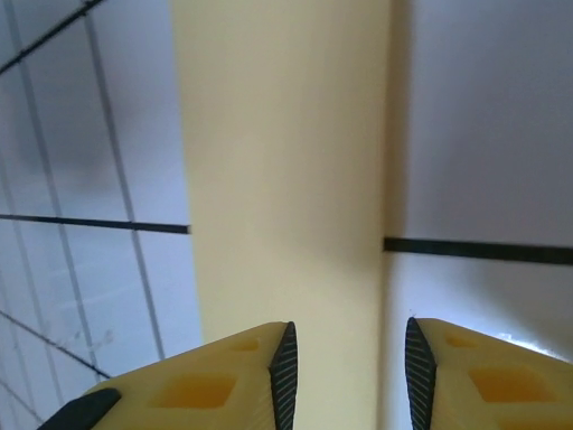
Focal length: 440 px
Determine the lateral and vertical displacement of the end effector required to align it with the yellow paper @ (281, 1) in the gripper's own frame. Measure in millimeters.
19 left, 62 up
Approach-axis distance from fingertips to the yellow paper, please. Measure in millimeters.
62
